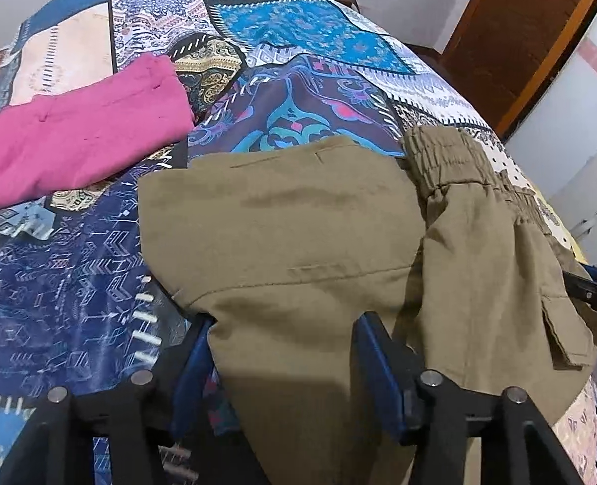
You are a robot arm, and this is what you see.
The patterned bedspread at (x=54, y=279) and the folded magenta garment at (x=84, y=141): which of them is farther from the lens? The folded magenta garment
Depth reading at the spot at (x=445, y=387), in centimetres? No need to be exact. 7cm
which of the spot at (x=90, y=43) and the spot at (x=531, y=170) does the camera see from farther away The spot at (x=531, y=170)
